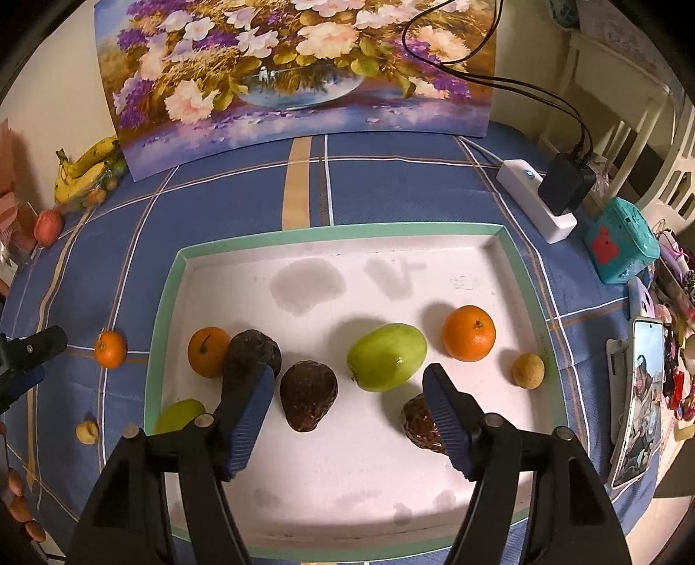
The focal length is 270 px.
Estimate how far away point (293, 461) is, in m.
0.149
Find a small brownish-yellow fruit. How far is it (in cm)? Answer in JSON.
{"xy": [527, 369], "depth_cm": 15.2}
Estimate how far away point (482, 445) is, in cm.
6.5
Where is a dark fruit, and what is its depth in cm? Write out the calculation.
Pixel: (309, 383)
Edge pixels: (282, 376), (328, 411)
Apparent span = sqrt((328 - 282)**2 + (411 - 376)**2) = 58 px
Real span ~ 3.4 cm
Distance from the camera = focal length * real span / apparent span = 270 * 3.4 / 58 = 15.8 cm
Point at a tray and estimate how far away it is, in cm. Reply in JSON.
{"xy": [341, 491], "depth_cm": 14.0}
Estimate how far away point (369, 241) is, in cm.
21.3
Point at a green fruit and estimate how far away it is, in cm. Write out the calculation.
Pixel: (385, 357)
Edge pixels: (352, 375), (424, 338)
Apparent span = sqrt((424 - 352)**2 + (375 - 338)**2) = 81 px
Real span ~ 4.8 cm
Distance from the camera = focal length * real span / apparent span = 270 * 4.8 / 81 = 16.0 cm
